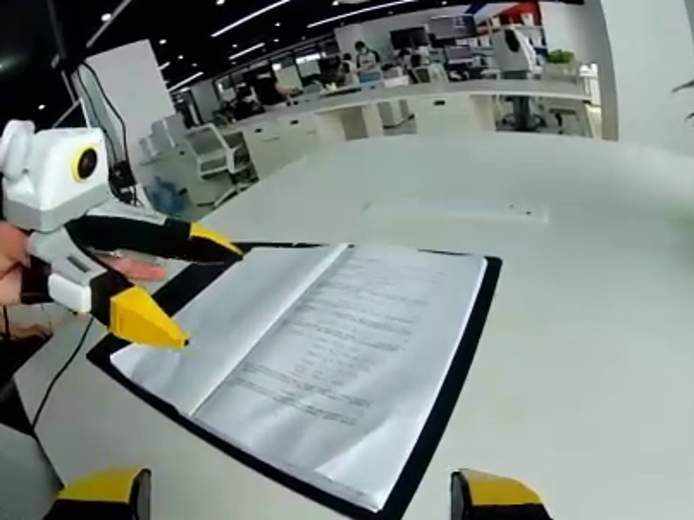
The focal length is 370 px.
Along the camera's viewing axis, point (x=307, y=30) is 517.4 centimeters out.
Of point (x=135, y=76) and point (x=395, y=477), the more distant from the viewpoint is point (x=135, y=76).
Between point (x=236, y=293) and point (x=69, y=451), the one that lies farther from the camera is point (x=236, y=293).
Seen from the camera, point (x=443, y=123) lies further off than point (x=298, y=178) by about 134.3 centimeters.
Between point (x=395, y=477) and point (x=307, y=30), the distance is 641.0 centimeters.
